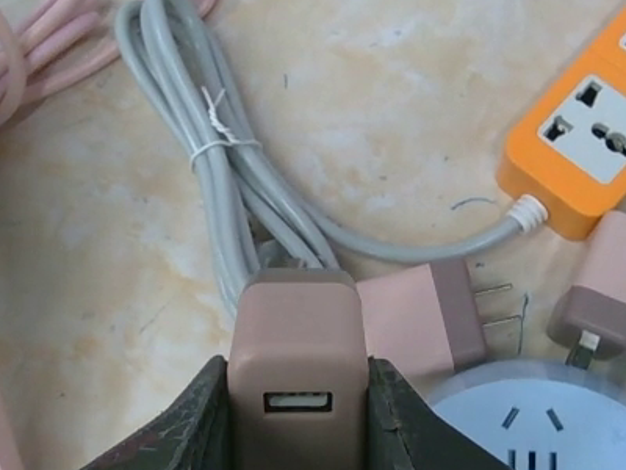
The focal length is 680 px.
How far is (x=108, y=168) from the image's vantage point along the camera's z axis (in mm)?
322

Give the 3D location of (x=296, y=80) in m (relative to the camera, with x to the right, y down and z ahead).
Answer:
(-0.007, -0.071, 0.319)

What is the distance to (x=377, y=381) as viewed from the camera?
122 mm

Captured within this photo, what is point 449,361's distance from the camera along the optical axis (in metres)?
0.246

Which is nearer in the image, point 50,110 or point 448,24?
point 448,24

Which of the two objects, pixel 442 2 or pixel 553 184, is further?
pixel 442 2

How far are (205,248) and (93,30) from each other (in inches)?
5.20

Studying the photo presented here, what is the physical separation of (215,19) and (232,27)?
0.010m

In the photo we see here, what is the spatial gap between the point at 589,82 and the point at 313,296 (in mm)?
178

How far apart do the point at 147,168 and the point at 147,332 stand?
0.077 m

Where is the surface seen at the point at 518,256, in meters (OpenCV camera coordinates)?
(0.085, 0.009, 0.279)

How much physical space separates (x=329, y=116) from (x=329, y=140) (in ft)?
0.038

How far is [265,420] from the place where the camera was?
0.119 m

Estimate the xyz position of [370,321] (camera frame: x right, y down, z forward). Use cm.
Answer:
(2.2, 3.3, 25.5)

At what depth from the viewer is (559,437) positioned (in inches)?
8.11

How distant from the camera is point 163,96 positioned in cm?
28.6

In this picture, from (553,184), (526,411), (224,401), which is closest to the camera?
(224,401)

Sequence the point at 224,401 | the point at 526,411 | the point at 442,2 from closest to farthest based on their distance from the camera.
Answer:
1. the point at 224,401
2. the point at 526,411
3. the point at 442,2

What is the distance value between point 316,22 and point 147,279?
0.143 meters

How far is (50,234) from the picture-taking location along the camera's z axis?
0.318 metres

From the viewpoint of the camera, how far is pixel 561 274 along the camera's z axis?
273mm

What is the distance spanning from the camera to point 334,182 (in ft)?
0.988

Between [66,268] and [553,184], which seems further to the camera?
[66,268]
